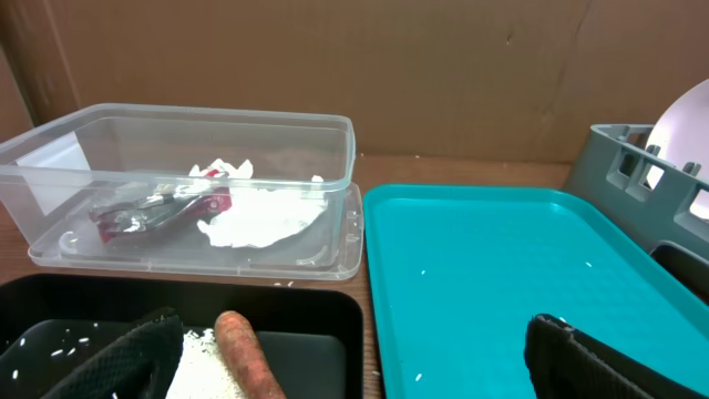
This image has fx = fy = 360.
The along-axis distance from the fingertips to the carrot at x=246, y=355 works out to 10 cm.
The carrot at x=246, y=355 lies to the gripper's left.
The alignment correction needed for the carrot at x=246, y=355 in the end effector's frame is 7 cm left and 13 cm down.
